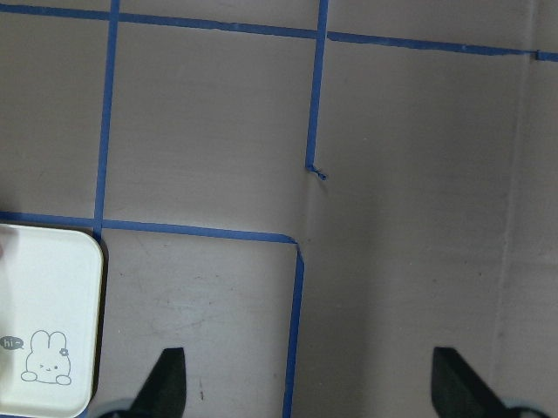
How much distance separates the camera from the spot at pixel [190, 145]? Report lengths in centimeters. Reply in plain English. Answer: The distance from the camera to the spot at pixel [190, 145] is 47.4 centimeters.
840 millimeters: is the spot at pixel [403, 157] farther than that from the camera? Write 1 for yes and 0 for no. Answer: 0
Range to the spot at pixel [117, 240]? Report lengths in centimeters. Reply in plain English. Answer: The z-distance from the camera to the spot at pixel [117, 240] is 47.6 centimeters.
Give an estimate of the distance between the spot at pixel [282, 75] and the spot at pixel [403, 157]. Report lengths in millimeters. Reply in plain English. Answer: The distance of the spot at pixel [282, 75] from the spot at pixel [403, 157] is about 171 millimeters.
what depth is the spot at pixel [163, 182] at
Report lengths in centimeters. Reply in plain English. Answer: From where the picture was taken, the spot at pixel [163, 182] is about 47.5 centimeters away.
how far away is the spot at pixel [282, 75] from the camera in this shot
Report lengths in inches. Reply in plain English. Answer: The spot at pixel [282, 75] sits 18.6 inches from the camera.
